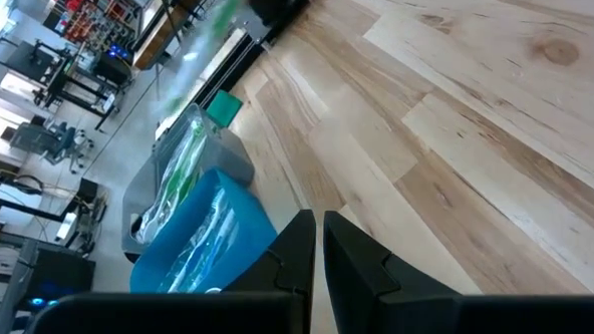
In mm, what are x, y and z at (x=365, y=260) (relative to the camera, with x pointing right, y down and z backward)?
(15, 21, -71)

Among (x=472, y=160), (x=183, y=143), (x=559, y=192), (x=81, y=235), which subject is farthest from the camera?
(x=81, y=235)

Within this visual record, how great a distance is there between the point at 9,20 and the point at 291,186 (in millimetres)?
5358

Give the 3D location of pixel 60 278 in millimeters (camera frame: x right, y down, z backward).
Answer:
(-2127, 1002, -2855)

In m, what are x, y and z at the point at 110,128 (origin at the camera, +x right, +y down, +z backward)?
(-2.759, -0.564, -4.767)

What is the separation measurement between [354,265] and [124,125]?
4.979 meters

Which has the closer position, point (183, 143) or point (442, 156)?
point (442, 156)

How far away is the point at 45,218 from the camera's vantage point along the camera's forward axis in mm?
3448

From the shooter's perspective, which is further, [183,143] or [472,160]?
[183,143]

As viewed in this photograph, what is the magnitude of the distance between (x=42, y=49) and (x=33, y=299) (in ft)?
10.719

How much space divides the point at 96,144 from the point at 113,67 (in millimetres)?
1169

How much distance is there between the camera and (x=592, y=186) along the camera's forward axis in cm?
19.4

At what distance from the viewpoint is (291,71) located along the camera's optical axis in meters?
0.496

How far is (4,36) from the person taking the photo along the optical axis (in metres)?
3.969

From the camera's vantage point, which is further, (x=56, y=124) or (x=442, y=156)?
(x=56, y=124)

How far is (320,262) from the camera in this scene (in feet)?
1.001

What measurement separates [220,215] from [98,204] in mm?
4153

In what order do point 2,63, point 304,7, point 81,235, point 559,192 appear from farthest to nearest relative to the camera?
point 2,63
point 81,235
point 304,7
point 559,192

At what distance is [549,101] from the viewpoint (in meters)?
0.230

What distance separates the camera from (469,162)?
0.251 metres

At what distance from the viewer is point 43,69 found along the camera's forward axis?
13.858 ft

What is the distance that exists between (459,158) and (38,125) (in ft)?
18.528

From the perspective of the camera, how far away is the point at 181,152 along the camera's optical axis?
1.543 ft
